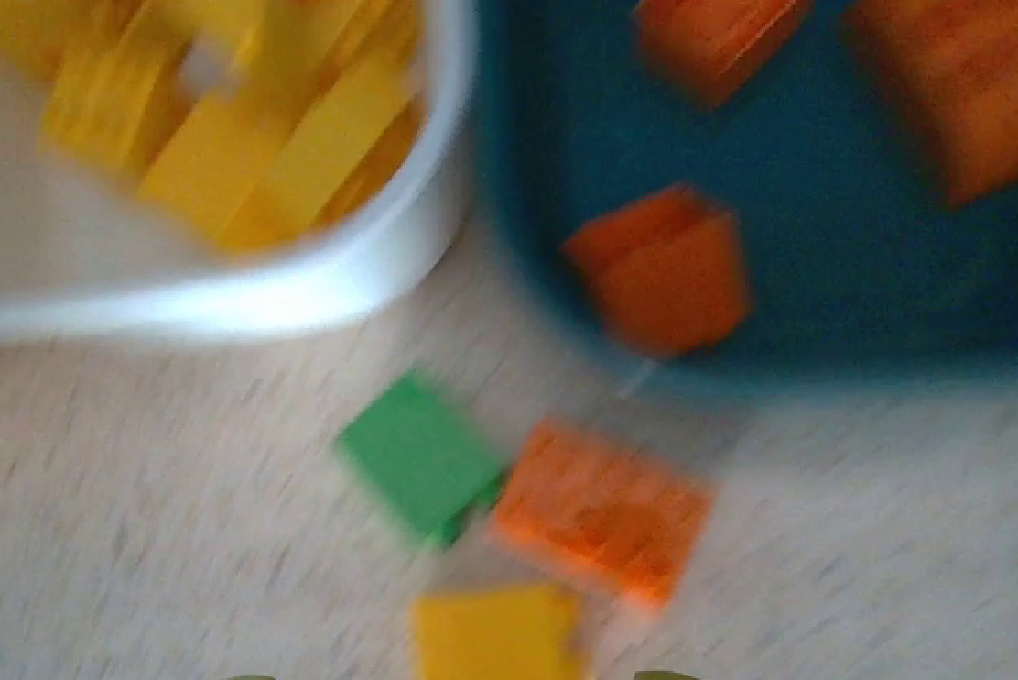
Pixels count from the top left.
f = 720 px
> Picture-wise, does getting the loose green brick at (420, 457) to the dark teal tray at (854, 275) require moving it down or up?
Up
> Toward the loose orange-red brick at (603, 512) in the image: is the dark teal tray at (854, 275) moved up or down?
Down
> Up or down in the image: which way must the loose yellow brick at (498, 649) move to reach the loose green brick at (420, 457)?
Up
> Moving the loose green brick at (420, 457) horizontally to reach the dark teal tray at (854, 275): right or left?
Right
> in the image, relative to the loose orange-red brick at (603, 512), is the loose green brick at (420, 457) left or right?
Left
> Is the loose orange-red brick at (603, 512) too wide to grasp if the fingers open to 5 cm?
No
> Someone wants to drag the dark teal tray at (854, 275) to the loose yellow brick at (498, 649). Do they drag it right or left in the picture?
Left
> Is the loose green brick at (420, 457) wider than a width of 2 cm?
Yes
